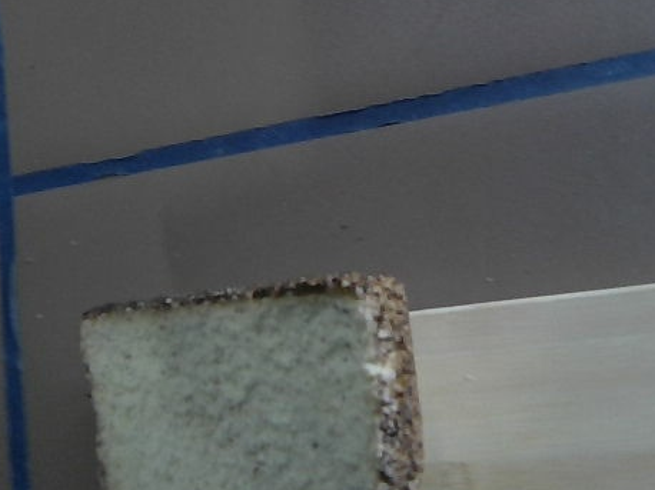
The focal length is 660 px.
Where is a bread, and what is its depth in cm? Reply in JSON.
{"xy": [255, 407], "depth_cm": 15.6}
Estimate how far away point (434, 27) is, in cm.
28.3
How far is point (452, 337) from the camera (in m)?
0.250
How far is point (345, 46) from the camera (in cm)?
29.2
